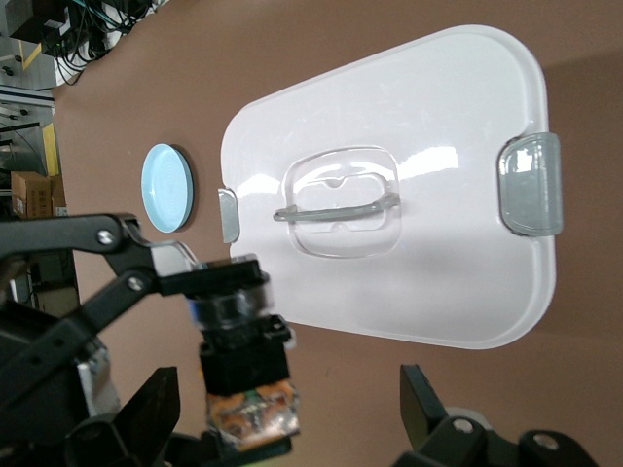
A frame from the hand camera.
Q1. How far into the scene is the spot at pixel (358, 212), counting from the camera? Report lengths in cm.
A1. about 29.4 cm

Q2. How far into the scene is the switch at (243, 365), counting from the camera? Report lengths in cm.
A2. about 14.6 cm

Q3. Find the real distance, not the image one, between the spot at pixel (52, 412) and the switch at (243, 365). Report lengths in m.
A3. about 0.079 m

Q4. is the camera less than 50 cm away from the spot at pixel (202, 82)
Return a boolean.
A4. false

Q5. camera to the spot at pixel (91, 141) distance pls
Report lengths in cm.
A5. about 104.4 cm

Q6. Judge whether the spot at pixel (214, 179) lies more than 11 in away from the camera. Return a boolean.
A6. true

